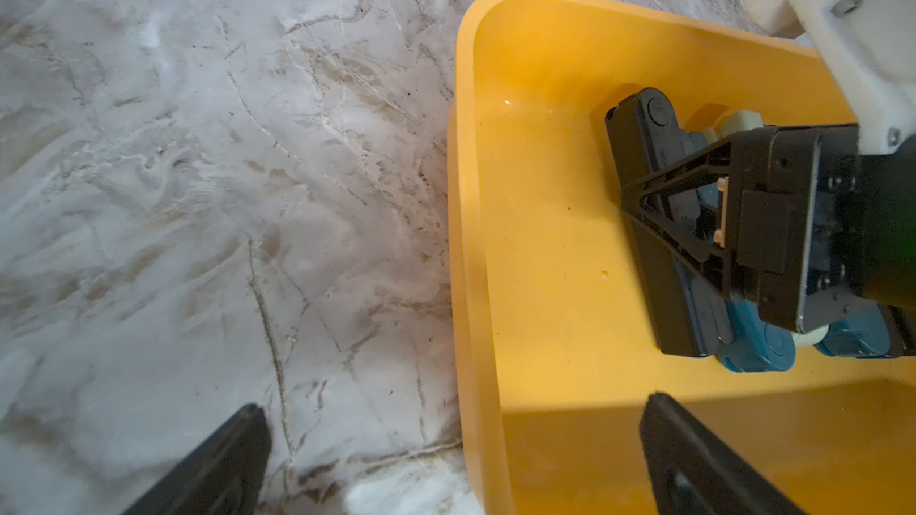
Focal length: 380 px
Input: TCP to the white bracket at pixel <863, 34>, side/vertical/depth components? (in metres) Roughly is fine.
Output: Right by 0.13 m, then up by 0.08 m, then forward by 0.07 m.
